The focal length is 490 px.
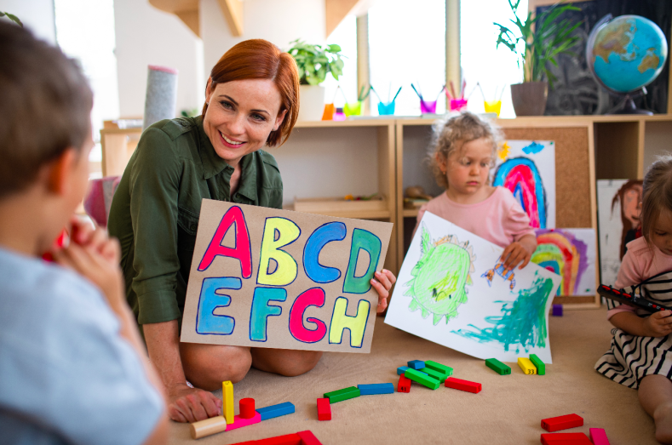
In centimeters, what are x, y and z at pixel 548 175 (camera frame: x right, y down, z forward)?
(82, -18, 188)

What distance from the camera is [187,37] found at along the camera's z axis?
15.2 feet

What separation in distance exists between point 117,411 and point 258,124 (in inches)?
30.6

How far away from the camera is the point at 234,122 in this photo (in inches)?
41.5

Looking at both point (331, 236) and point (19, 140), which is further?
point (331, 236)

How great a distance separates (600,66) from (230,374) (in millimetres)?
1806

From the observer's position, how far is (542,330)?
4.48 ft

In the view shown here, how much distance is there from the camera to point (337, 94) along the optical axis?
102 inches

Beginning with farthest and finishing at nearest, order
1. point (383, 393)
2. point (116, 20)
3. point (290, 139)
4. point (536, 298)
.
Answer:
point (116, 20)
point (290, 139)
point (536, 298)
point (383, 393)

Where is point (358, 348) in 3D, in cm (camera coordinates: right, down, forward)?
(5, 30, 116)

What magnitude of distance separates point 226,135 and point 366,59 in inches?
75.4

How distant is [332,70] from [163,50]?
11.2 feet

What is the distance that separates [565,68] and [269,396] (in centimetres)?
194

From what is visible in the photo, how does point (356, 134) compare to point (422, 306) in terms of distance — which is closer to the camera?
point (422, 306)

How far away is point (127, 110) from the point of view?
4.77 m

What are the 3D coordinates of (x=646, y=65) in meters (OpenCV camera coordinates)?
(1.19, -0.61, 1.87)

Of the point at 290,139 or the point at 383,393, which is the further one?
the point at 290,139

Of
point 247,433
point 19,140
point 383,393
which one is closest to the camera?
point 19,140

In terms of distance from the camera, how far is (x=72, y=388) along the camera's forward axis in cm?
38

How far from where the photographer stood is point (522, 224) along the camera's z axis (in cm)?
159

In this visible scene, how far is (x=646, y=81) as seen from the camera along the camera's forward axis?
190cm

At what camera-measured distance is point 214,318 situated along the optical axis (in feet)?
3.48

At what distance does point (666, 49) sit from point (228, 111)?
70.7 inches
